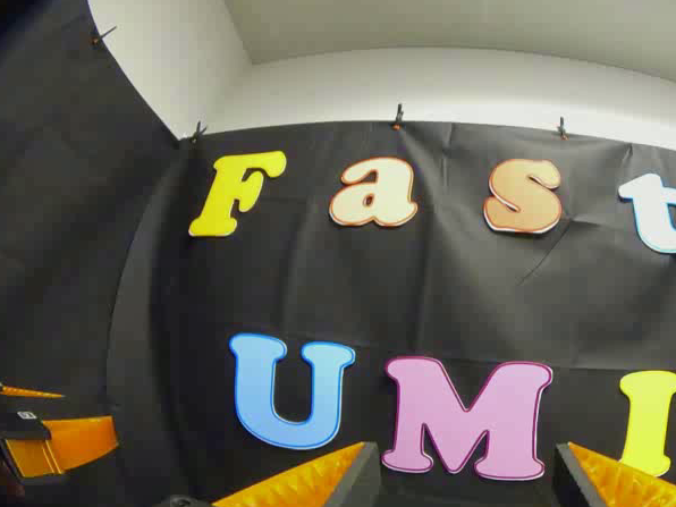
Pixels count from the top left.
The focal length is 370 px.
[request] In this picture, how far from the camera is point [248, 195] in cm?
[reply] 104
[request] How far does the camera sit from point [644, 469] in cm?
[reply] 41
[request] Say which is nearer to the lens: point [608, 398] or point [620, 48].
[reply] point [608, 398]
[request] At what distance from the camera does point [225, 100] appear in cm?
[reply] 221
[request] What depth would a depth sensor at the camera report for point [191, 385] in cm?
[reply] 85
